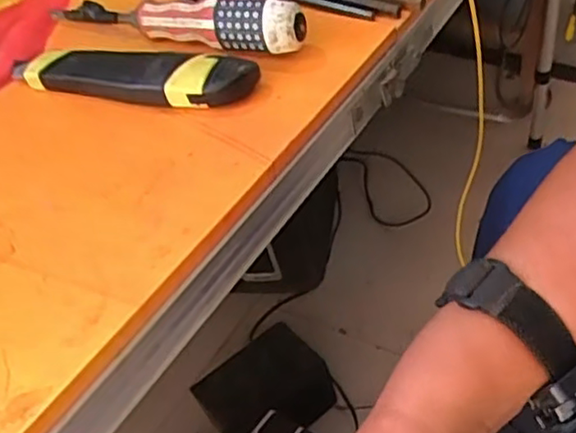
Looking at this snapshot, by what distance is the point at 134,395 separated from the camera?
31.2 cm

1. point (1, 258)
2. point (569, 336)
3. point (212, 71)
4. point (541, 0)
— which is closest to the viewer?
point (569, 336)

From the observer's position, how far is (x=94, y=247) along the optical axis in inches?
13.13

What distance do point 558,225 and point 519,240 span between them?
18 millimetres

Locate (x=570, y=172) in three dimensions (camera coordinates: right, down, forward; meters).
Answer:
(0.134, -0.022, 0.290)

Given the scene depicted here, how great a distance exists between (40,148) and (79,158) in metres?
0.024

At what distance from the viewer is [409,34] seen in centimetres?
45.6

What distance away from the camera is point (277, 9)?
0.402 metres

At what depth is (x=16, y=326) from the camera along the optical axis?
12.04 inches

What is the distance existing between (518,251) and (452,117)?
89.5 cm

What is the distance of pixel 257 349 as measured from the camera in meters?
0.827

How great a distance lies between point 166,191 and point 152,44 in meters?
0.143

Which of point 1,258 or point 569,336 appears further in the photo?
point 1,258

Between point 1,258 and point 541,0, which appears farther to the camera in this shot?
point 541,0

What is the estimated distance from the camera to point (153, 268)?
1.035 ft

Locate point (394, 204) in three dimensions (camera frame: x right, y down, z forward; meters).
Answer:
(0.179, -0.020, 1.060)

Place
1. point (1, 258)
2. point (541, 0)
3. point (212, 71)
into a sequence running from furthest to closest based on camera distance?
point (541, 0), point (212, 71), point (1, 258)

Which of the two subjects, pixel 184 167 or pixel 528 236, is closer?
pixel 528 236

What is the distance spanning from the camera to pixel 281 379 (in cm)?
81.4

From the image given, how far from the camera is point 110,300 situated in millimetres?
305

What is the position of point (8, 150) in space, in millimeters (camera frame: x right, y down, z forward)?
(-151, -33, 405)

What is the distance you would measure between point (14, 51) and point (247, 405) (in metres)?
0.458
